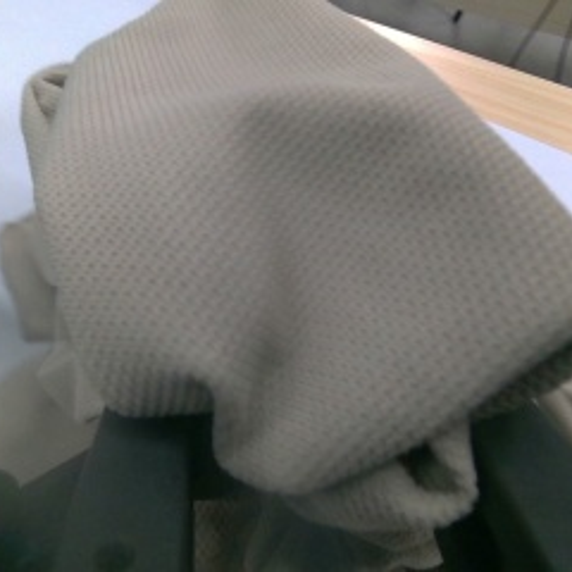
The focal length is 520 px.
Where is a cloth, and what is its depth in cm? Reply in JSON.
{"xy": [311, 275], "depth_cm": 6.7}
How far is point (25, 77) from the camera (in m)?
0.321
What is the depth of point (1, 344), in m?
0.196
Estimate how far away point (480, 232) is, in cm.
6.1
